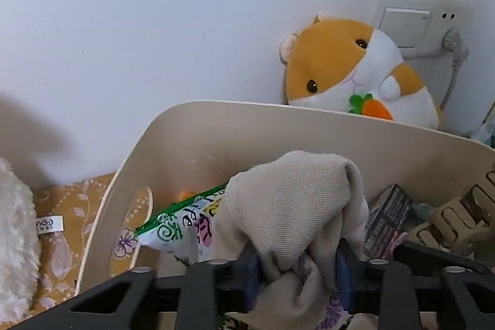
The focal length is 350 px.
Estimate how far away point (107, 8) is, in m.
0.227
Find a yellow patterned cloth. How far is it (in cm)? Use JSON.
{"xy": [66, 212], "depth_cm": 30.2}
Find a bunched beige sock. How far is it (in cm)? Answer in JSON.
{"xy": [291, 203], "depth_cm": 12.6}
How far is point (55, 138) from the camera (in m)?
0.284
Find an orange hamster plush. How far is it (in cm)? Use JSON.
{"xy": [356, 71], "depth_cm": 29.0}
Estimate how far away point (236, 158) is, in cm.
29.4
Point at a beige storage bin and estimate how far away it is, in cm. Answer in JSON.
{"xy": [300, 114], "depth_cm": 26.7}
